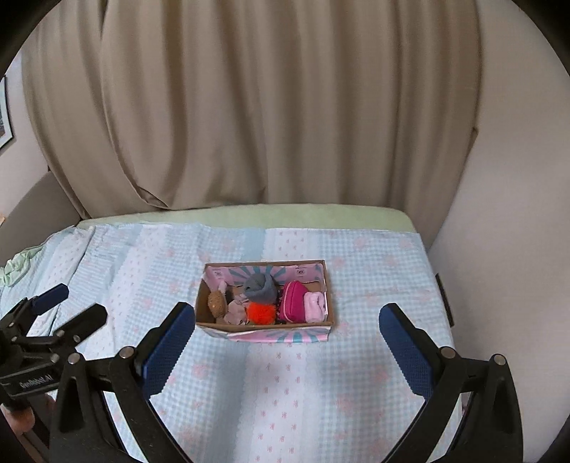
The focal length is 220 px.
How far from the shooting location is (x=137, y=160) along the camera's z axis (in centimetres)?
66.2

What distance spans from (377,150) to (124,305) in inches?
40.90

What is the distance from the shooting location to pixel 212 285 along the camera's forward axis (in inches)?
21.84

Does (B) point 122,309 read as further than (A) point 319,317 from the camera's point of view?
Yes

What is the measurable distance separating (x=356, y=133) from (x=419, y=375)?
75.6 cm

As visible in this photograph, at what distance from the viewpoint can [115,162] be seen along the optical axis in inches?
26.75

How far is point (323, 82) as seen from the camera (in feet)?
1.690

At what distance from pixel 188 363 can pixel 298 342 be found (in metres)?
0.290

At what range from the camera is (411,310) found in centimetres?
50.6

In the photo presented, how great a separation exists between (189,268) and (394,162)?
842 mm

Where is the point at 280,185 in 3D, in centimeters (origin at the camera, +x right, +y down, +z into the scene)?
(-1.8, -20.9, 79.3)

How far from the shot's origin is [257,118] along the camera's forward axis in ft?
2.064

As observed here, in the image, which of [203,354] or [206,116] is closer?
[203,354]

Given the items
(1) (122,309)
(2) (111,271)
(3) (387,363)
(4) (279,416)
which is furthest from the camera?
(2) (111,271)

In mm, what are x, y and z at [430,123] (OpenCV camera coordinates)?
(501, -411, 548)

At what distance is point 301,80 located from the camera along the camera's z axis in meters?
0.523

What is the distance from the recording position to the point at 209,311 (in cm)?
51.0
